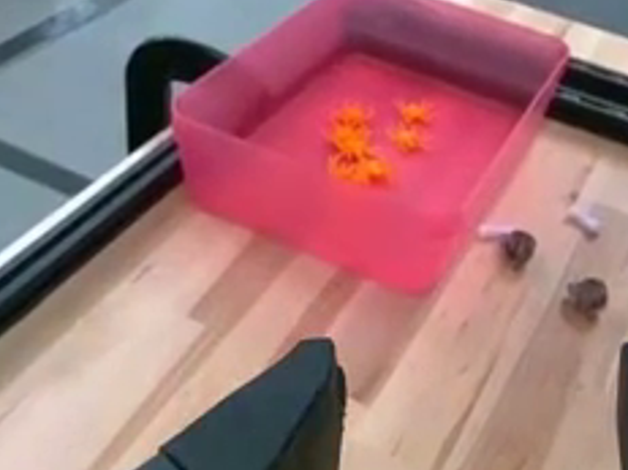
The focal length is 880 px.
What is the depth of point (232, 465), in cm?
7.1
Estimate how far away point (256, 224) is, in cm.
53.5
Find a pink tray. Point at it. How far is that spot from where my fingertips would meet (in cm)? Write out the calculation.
Where the fingertips would meet: at (489, 389), depth ≈ 11.0 cm
Pink tray: at (381, 47), depth ≈ 71.9 cm
Forward = object depth - fingertip depth = 71.9 - 11.0 = 60.9 cm
Right of the fingertips ≈ -3.1 cm
Down from the fingertips ≈ -17.2 cm
Distance = √(forward² + right² + down²) = √(60.9² + (-3.1)² + (-17.2)²) = 63.4 cm
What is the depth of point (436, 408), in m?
0.455
